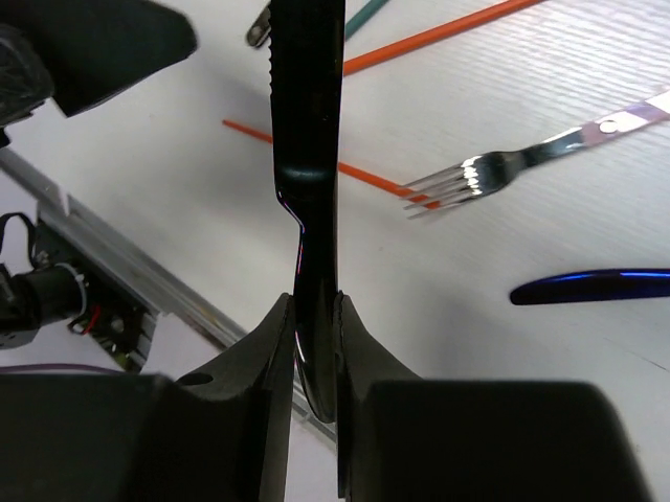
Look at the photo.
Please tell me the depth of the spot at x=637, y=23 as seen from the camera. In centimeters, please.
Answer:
19.5 cm
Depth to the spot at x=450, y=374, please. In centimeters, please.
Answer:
28.2 cm
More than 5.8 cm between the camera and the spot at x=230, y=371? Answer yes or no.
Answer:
yes
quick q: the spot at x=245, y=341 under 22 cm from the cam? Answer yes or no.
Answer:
yes
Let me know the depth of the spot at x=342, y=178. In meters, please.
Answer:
0.290 m
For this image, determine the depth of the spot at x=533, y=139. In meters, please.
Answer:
0.227 m
